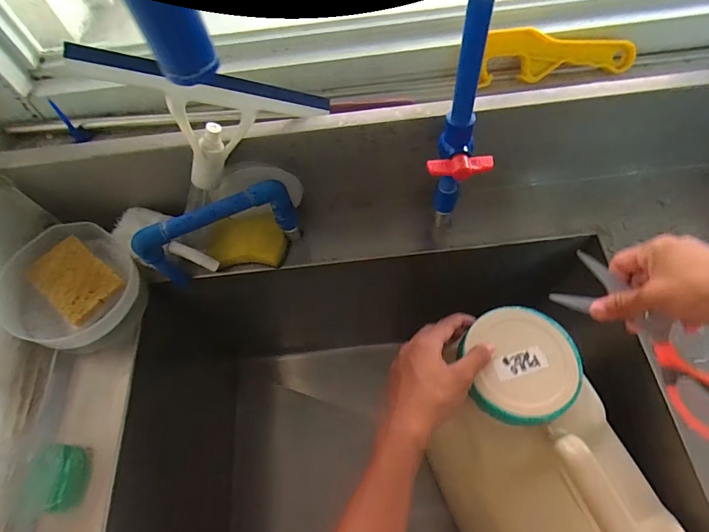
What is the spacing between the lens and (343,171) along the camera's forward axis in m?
0.522

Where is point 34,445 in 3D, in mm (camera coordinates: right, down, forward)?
(-320, 179, 413)

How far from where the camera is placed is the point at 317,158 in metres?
0.492

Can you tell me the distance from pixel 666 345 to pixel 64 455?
60.9cm

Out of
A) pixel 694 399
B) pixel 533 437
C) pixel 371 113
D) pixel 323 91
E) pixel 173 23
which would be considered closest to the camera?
pixel 173 23

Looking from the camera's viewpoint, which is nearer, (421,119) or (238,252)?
(421,119)

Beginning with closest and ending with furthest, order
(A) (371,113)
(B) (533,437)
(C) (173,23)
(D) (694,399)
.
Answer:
(C) (173,23), (D) (694,399), (B) (533,437), (A) (371,113)

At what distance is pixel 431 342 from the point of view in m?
0.417

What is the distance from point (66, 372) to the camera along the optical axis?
50.5 centimetres

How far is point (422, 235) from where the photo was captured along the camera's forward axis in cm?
62.0

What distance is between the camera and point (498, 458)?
430 millimetres

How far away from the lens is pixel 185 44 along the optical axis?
0.444 ft

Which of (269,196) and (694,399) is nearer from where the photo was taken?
(694,399)

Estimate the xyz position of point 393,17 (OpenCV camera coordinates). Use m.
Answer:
(0.049, -0.315, 0.518)

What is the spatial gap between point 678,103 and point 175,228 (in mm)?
631

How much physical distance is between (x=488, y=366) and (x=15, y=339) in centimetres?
52.2

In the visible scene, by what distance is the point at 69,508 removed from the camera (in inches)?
16.86

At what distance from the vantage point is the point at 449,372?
39.6 centimetres

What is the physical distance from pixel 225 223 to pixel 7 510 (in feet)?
1.202

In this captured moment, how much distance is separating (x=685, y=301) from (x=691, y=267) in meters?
0.028

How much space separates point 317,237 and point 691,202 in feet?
1.722

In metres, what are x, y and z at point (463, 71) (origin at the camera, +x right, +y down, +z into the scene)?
(0.095, -0.170, 0.356)
